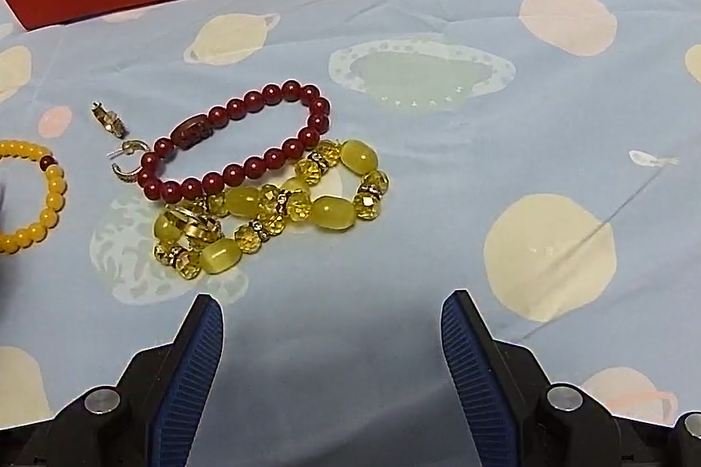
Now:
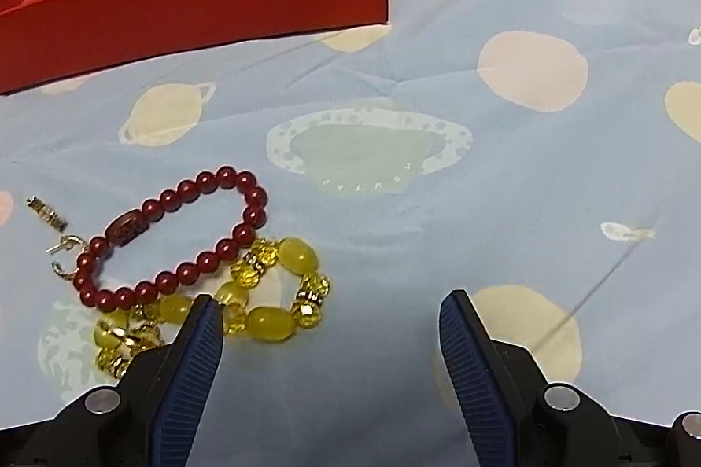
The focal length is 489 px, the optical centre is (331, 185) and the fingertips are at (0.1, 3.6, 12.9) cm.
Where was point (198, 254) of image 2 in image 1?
[265, 150]
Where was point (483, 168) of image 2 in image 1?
[525, 98]
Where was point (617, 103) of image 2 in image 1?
[643, 56]
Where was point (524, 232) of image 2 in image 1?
[561, 151]
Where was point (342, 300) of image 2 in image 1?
[399, 197]
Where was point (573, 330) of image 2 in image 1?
[607, 235]
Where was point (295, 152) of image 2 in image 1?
[356, 73]
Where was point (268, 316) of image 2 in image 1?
[332, 205]
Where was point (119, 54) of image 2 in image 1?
out of view
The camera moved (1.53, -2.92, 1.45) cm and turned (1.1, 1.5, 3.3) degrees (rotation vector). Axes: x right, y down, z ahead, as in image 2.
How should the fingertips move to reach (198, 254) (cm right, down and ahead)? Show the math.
Match in image 1: (265, 150)
Lens distortion: small
Without the rotation = (265, 150) rotated by (-1.1, -1.5, -3.3) degrees = (250, 164)
Parallax in y = 164 - 254 = -90 px
Pixels from centre = 164 - 185 = -21 px
Depth = (focal length × move down - pixels from centre × move ahead) / parallax = (489 × (-2.92) - (-21) × 1.45) / (-90) = (-1427.88 - (-30.45)) / (-90) = -1397.43 / (-90) = 15.5 cm
Right of the camera ≈ -4.4 cm
Down from the camera ≈ 2.3 cm
Offset = (right, down, depth) - fingertips = (-4.4, 2.3, 15.5) - (0.1, 3.6, 12.9) = (-4.5, -1.3, 2.6) cm
Between the fingers? no
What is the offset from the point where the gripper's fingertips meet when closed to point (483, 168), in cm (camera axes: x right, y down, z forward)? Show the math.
Match in image 1: (525, 98)
Lens distortion: too large to triangulate
Depth by eye ≈ 16.5 cm
Right of the camera ≈ 5.3 cm
Down from the camera ≈ -0.6 cm
Offset = (right, down, depth) - fingertips = (5.3, -0.6, 16.5) - (0.1, 3.6, 12.9) = (5.2, -4.2, 3.6) cm
Between the fingers? no
